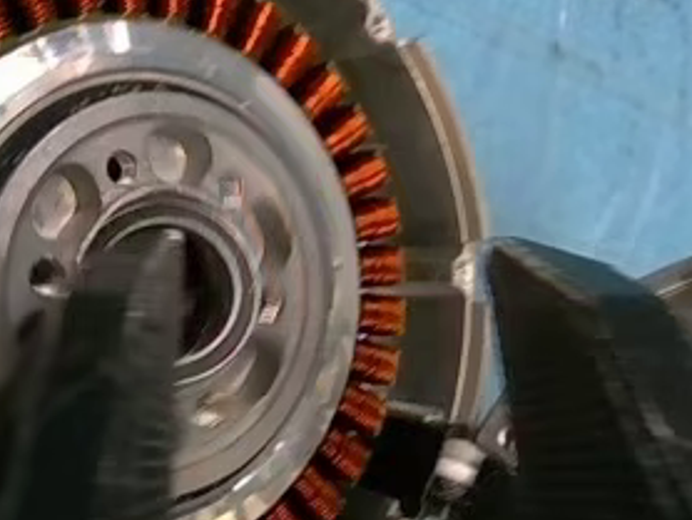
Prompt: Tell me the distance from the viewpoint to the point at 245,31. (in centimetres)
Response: 11.4 cm

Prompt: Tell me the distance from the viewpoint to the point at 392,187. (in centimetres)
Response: 13.1 cm

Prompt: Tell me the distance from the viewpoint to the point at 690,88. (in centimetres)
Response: 22.9 cm

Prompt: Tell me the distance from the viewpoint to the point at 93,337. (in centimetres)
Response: 7.3 cm

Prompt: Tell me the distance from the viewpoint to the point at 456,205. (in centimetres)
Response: 13.0 cm

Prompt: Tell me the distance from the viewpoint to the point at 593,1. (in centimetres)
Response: 20.7 cm

